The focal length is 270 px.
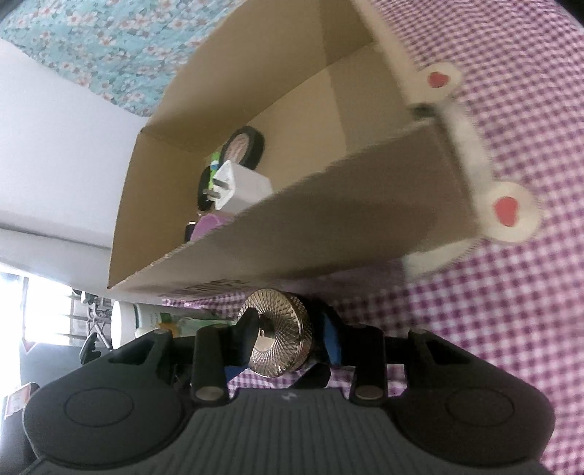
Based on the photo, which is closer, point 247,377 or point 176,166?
point 247,377

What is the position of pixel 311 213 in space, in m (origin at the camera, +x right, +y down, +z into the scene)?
(0.007, -0.011, 0.085)

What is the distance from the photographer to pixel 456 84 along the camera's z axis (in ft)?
0.46

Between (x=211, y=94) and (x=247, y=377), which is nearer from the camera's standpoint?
(x=247, y=377)

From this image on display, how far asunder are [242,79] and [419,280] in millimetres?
251

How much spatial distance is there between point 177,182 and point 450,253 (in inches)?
12.72

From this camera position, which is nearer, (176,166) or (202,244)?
(202,244)

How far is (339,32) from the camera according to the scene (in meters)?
0.18

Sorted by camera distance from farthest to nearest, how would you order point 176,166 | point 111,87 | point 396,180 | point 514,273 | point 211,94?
point 111,87, point 176,166, point 211,94, point 514,273, point 396,180

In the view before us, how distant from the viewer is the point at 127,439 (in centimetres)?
3.5

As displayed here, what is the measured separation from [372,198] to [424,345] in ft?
0.16

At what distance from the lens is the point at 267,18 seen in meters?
0.17

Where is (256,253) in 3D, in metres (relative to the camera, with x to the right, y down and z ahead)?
(-0.015, 0.003, 0.125)

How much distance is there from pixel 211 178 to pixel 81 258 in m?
0.81

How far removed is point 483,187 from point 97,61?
1.15m

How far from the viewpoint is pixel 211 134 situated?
0.32m

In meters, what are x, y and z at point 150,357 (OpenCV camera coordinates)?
(-0.039, 0.031, 0.066)

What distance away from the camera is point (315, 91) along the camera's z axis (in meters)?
0.23

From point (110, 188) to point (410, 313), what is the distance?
95.6 cm

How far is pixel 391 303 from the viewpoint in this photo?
156 millimetres

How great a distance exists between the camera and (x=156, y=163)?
31.2cm

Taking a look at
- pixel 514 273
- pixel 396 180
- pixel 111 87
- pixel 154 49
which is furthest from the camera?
pixel 111 87

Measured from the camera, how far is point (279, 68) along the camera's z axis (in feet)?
0.75
